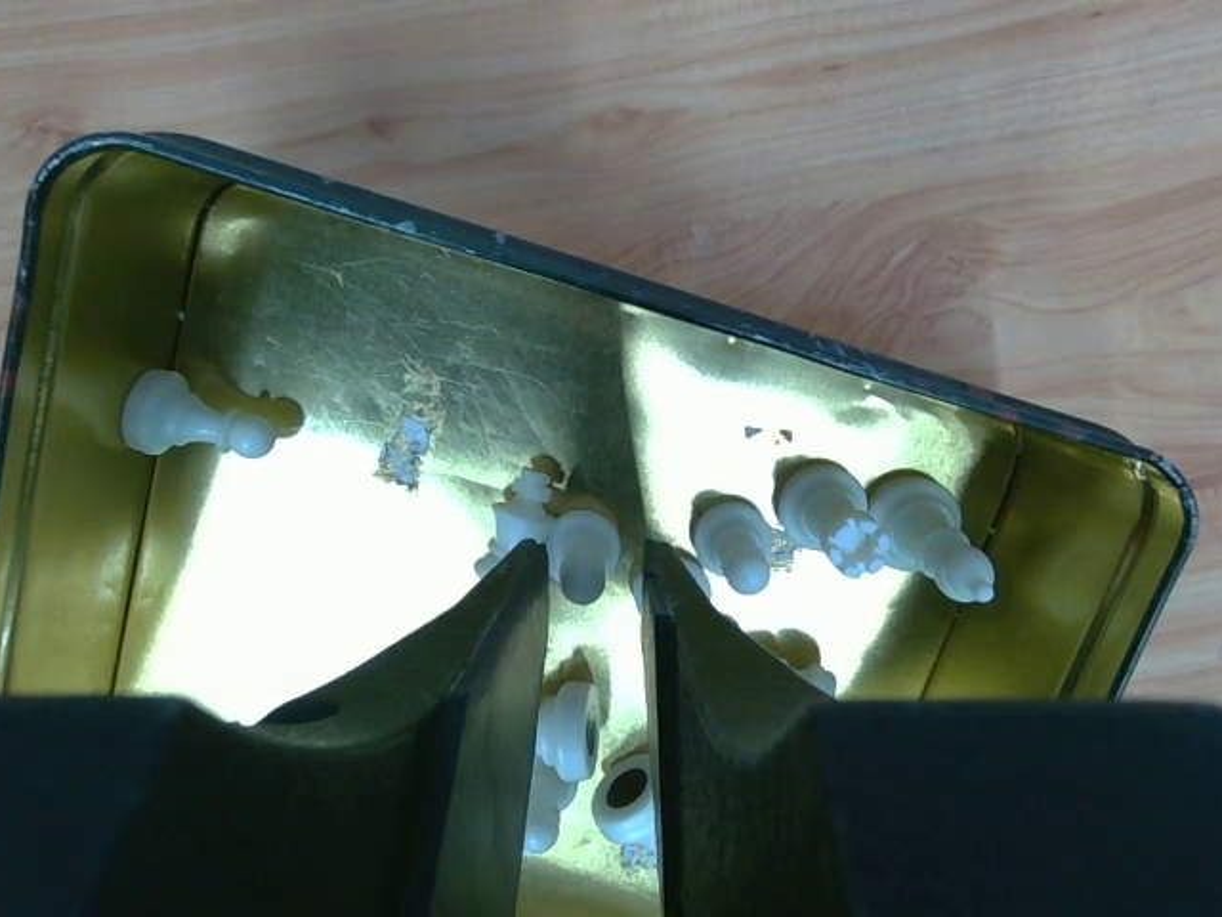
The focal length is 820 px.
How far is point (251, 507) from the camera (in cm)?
16.5
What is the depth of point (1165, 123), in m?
0.162
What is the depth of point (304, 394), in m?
0.160
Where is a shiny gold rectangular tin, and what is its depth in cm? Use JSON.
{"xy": [197, 574], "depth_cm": 16.7}
